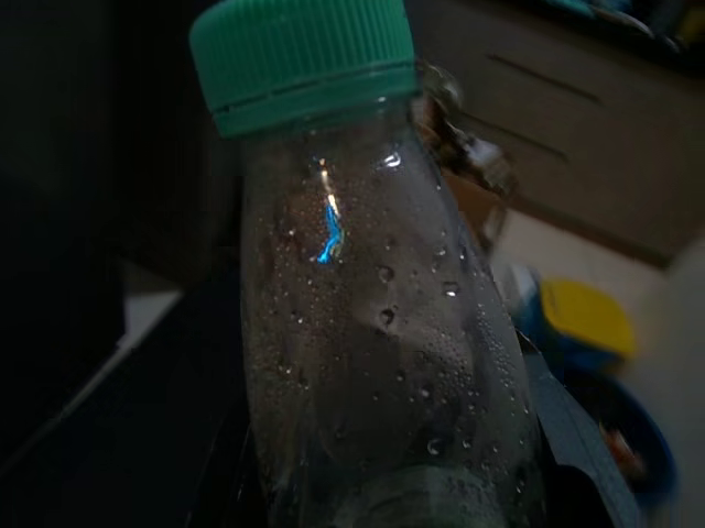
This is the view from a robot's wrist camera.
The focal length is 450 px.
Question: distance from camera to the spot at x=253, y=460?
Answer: 71 millimetres.

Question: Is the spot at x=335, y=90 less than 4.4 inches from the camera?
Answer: yep

